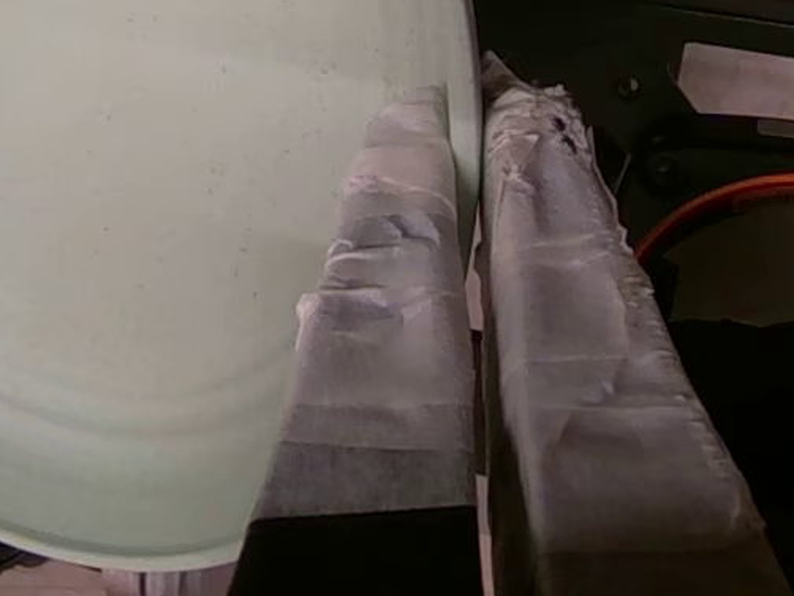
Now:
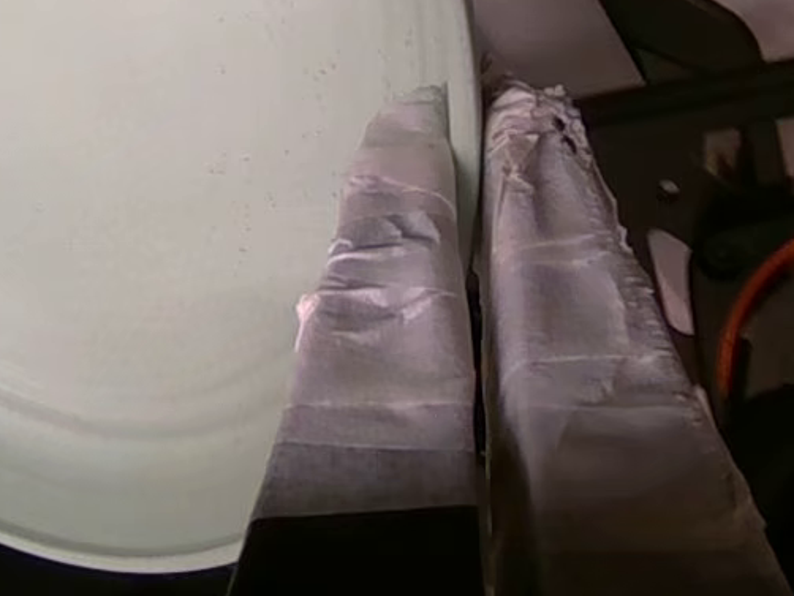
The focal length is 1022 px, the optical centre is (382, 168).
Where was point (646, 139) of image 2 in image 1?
[626, 26]
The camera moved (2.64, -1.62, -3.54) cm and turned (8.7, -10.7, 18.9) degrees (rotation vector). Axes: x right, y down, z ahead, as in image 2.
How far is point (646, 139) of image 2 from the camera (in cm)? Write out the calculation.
In image 1: (626, 26)
Lens distortion: small
With the camera's turn undone = (626, 26) rotated by (-8.7, 10.7, -18.9) degrees = (793, 69)
Shift in x = 793 − 646 = 147 px
Pixels from centre = 793 − 382 = 411 px
Depth = (focal length × move right − pixels from centre × move ahead) ÷ shift = (1022 × 2.64 − 411 × (-3.54)) ÷ 147 = (2698.08 − (-1454.94)) ÷ 147 = 4153.02 ÷ 147 = 28.3 cm
